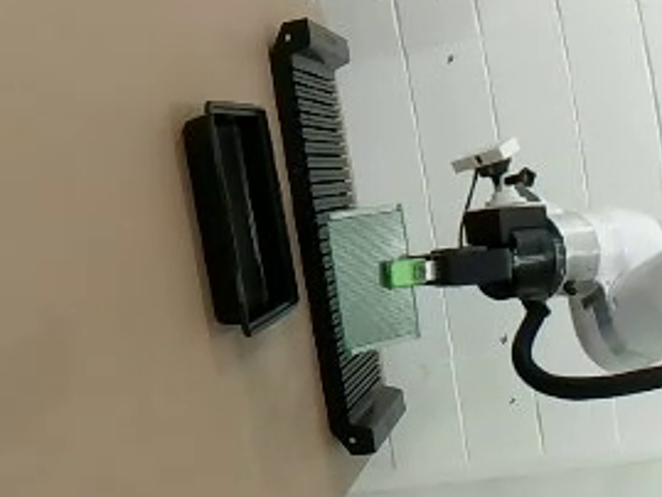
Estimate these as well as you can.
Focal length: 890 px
**Question:** Distance from camera to the point at (116, 269): does it exceed 4 feet?
**Answer:** no

**Question:** Between the point at (296, 168) and the point at (552, 45), what's closest to the camera?
**Answer:** the point at (296, 168)

**Question:** how far between the point at (296, 168) and the point at (434, 234)
Give it in feet. A rough figure will do. Spell it out.
**Answer:** four feet

**Question:** For the log: distance between the point at (367, 47) and the point at (116, 269), in feet? A rough figure will do. Spell it out.
**Answer:** five feet

**Question:** What's the camera depth reading for the point at (434, 234), in feet? A rough figure will do. Spell it out.
**Answer:** seven feet

**Question:** Please compute the straight-line distance between the point at (572, 72) and the point at (198, 104). Give it in feet. A rough figure will do. Spell it out.
**Answer:** five feet

**Question:** For this image, determine the depth of the point at (572, 72). Give it in feet. A rough figure will do. Spell it out.
**Answer:** seven feet

